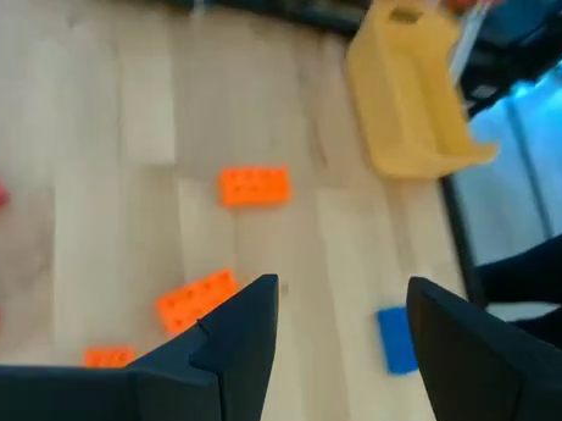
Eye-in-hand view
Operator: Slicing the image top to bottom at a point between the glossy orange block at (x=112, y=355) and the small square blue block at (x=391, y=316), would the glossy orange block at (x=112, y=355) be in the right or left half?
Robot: left
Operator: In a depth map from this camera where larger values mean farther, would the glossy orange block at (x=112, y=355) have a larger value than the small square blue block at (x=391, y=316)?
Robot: no
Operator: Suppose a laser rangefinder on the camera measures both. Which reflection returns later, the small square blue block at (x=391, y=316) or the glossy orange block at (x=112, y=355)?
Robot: the small square blue block
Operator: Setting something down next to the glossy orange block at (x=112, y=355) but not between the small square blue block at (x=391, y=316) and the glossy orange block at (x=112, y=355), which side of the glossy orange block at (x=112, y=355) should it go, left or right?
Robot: left
